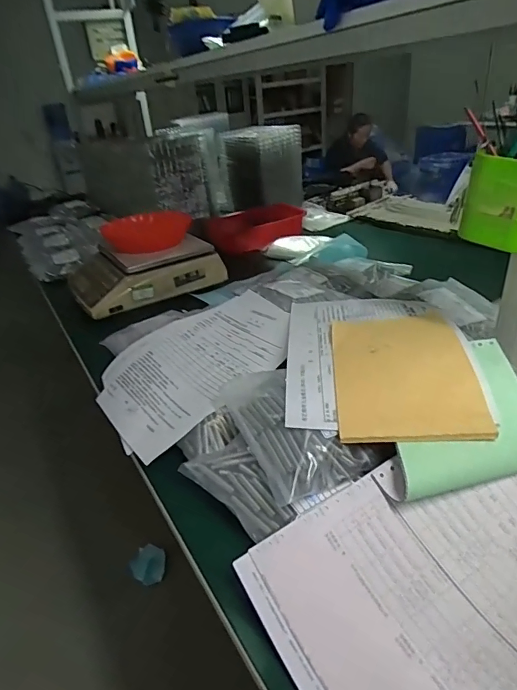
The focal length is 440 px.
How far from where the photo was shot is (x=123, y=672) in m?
1.49

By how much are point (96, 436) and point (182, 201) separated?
774 millimetres

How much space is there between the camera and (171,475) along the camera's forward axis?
1.739ft

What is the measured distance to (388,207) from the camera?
1541mm

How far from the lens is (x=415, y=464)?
424mm

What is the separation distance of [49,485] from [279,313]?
95.9cm

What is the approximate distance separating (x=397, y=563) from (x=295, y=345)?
0.28 meters

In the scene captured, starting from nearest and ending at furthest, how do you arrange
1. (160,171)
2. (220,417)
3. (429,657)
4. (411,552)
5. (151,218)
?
(429,657), (411,552), (220,417), (151,218), (160,171)

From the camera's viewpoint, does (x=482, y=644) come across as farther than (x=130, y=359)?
No

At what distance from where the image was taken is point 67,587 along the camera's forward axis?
140.5cm

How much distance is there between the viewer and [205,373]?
0.63m

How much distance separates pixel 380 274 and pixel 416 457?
2.018 ft

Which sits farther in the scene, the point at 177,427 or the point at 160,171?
the point at 160,171

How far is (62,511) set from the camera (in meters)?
1.32

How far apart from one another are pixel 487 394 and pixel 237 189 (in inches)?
56.07

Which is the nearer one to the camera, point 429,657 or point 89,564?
point 429,657

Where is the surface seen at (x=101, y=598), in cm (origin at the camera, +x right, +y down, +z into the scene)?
(-51.6, 83.2, 145.8)

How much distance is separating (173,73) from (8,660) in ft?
5.84

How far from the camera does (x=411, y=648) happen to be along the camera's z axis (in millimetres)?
346

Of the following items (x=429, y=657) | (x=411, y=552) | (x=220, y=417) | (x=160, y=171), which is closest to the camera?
(x=429, y=657)

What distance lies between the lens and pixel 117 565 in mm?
1481

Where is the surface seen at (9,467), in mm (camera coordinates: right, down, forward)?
(-657, 323, 1172)

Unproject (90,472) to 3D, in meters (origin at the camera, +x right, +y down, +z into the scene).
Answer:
(-0.504, 0.381, 1.331)
